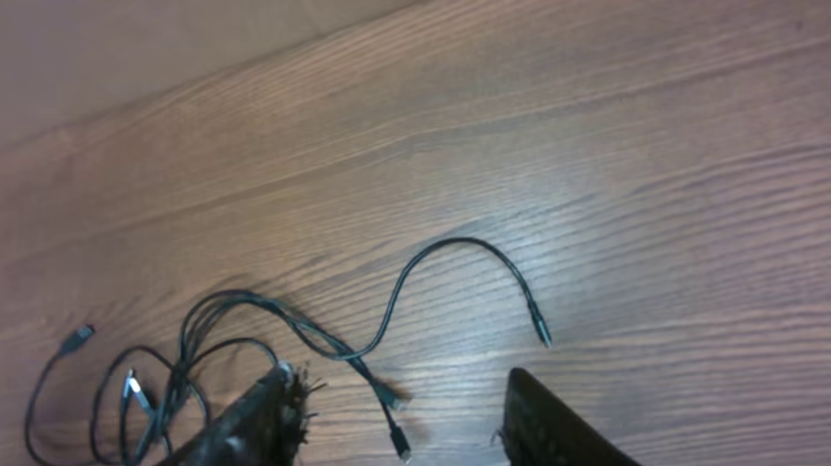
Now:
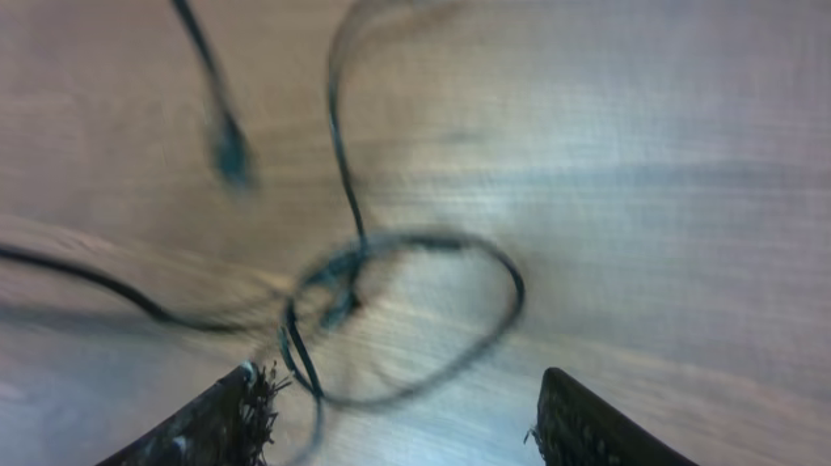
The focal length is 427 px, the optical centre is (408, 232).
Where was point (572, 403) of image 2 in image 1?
on the gripper
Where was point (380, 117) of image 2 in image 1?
[265, 263]
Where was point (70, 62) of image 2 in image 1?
[40, 294]
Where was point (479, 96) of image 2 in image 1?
[320, 231]
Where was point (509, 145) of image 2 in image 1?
[346, 255]
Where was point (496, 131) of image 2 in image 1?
[336, 249]
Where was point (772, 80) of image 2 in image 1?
[468, 174]
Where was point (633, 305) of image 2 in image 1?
[447, 326]
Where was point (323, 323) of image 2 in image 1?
hidden
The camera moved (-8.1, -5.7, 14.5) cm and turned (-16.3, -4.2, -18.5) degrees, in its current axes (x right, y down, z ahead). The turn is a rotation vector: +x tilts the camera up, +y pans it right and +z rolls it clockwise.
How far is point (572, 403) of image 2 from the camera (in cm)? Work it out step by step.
In image 1: it moves with the camera, so can't triangulate
Depth by eye ~ 7.7 cm
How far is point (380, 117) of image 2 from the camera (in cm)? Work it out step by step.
In image 1: (265, 263)
Lens distortion: small
Without the rotation = (265, 263) rotated by (16.3, 4.2, 18.5) degrees = (312, 100)
Shift in x = 312 - 380 = -68 px
Pixels from centre = 312 - 408 = -96 px
Depth = (focal length * move right - pixels from centre * move ahead) / shift = (427 * (-8.1) - (-96) * 14.5) / (-68) = (-3458.7 - (-1392)) / (-68) = -2066.7 / (-68) = 30.4 cm
